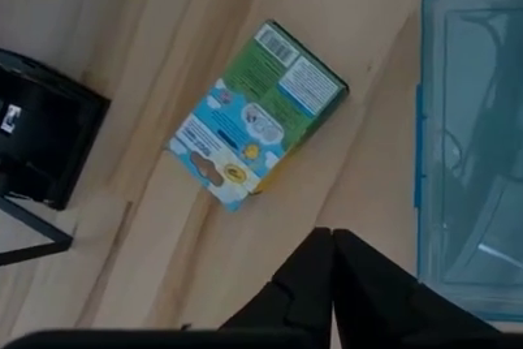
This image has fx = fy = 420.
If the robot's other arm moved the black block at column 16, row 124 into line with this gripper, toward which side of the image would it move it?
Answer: right
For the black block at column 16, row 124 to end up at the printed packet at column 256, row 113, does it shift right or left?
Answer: right
